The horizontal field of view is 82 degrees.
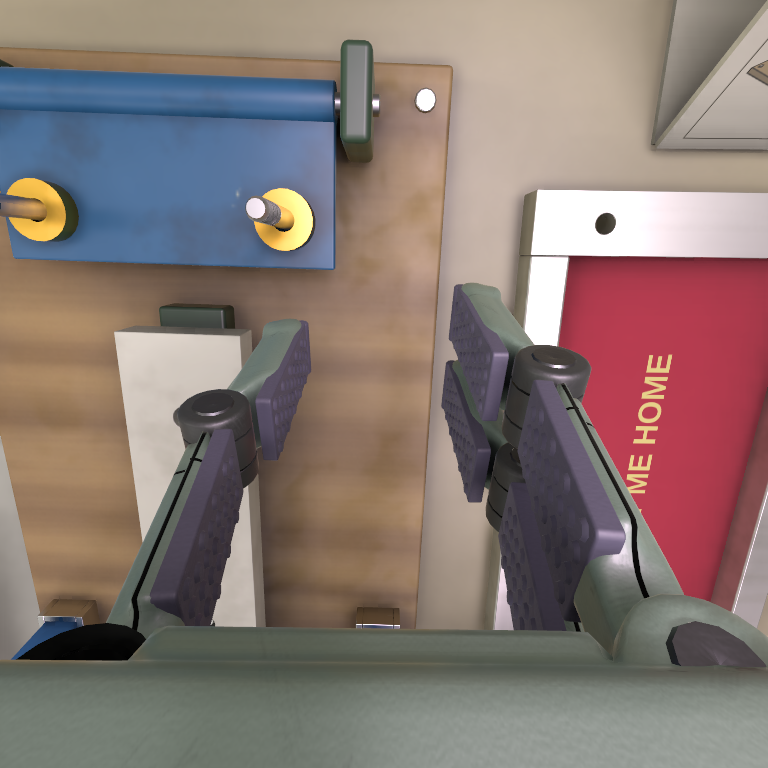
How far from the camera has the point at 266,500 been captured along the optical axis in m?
0.26

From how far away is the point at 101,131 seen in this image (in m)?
0.18

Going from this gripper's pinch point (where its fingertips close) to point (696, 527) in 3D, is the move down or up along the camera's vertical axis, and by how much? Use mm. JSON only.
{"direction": "down", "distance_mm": 94}

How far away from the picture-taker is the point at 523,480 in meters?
0.10

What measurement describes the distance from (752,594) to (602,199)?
0.26m

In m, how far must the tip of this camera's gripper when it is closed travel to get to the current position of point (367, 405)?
0.11

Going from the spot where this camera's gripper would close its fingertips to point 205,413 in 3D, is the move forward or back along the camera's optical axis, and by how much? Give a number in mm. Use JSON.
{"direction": "back", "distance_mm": 38}

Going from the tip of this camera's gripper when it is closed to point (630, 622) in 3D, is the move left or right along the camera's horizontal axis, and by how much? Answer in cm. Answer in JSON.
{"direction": "right", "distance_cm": 2.5}

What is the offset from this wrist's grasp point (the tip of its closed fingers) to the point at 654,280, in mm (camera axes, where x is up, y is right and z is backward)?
(53, 147, -108)

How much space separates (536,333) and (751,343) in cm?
12.9

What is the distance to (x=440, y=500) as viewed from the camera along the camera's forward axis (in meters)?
0.28

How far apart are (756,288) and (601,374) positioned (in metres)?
0.09

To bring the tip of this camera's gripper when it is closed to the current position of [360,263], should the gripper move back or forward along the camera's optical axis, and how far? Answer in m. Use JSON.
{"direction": "forward", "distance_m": 0.091}

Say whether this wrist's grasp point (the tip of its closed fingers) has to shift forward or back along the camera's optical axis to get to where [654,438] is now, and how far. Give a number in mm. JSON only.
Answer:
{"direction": "forward", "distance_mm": 134}

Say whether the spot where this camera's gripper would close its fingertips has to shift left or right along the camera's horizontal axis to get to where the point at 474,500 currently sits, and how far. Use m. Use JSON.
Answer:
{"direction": "right", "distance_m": 0.025}

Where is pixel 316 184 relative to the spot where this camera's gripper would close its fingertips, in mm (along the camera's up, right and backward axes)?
(80, -26, -54)

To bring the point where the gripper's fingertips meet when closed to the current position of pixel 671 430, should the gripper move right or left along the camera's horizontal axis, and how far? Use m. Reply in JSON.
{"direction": "right", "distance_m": 0.172}

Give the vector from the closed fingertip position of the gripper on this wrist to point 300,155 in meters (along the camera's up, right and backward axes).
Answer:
(0.091, -0.033, -0.051)

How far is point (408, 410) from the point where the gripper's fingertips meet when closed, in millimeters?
115

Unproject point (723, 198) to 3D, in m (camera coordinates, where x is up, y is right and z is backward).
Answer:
(0.089, 0.162, -0.212)
